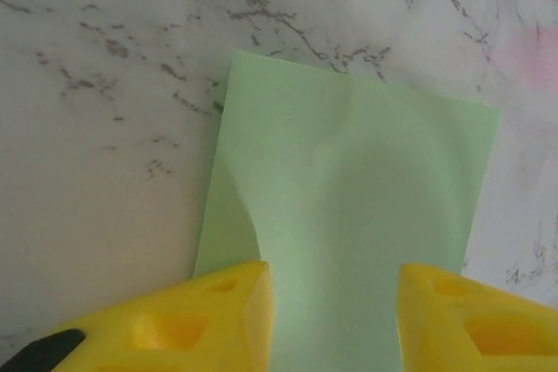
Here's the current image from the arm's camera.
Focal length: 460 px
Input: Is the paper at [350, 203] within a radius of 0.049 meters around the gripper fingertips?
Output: Yes
